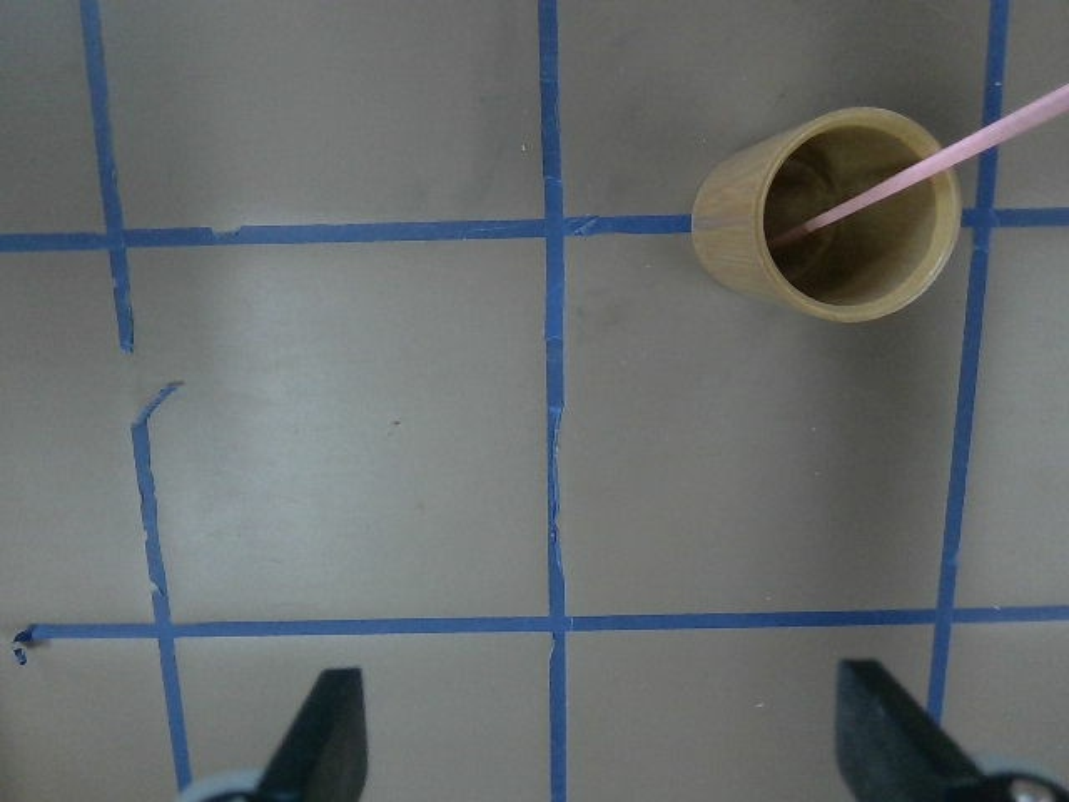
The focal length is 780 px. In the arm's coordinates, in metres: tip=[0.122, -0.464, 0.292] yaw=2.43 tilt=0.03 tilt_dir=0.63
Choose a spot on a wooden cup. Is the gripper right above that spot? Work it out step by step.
Wooden cup: pixel (859, 268)
Going straight down, the gripper lands at: (563, 426)
Offset right in the image ≈ 0.145 m
Offset up in the image ≈ 0.086 m
Image right, in the arm's axes = (cos(yaw), sin(yaw)) = (cos(2.43), sin(2.43)) = (-0.757, 0.653)
Image up, in the arm's axes = (-sin(yaw), cos(yaw)) = (-0.653, -0.757)
Move = offset right × image right + offset up × image up = 0.145 × (-0.757, 0.653) + 0.086 × (-0.653, -0.757) = (-0.166, 0.030) m
Goal = tip + move = (0.122, -0.464) + (-0.166, 0.030) = (-0.044, -0.434) m
Length of the move = √((-0.166)² + 0.030²) = 0.169 m
Lined up (within 0.02 m)? 0.169 ≥ 0.02, so no
